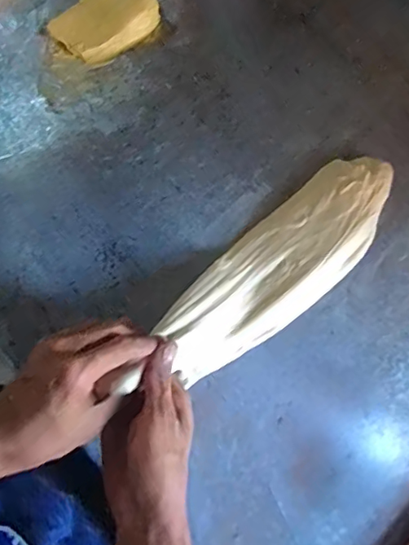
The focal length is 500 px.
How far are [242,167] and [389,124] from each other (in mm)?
179

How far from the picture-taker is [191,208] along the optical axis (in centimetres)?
53.1

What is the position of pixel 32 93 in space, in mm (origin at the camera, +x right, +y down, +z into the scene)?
(-203, -211, 552)

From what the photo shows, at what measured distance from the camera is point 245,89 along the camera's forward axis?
1.817 ft

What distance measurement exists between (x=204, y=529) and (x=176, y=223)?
0.27 metres

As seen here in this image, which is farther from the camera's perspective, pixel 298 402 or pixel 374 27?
pixel 374 27

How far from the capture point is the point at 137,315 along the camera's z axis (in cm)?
51.6

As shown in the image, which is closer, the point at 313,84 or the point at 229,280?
the point at 229,280

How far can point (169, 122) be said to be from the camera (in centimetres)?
54.3

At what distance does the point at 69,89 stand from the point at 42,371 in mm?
331

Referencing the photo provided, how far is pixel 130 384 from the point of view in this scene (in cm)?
42.3

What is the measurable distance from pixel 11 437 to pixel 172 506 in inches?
4.83

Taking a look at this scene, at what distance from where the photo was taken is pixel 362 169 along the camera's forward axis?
20.76 inches

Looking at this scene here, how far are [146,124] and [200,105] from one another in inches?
2.59

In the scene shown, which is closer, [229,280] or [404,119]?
[229,280]

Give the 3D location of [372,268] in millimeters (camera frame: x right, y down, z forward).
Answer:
(172, -9, 536)

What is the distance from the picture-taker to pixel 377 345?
526mm

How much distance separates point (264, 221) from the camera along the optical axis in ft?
1.74

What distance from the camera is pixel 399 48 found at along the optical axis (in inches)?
22.76

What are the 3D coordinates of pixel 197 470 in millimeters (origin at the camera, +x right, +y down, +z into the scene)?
(-8, 171, 507)

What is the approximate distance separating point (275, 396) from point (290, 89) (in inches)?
12.94
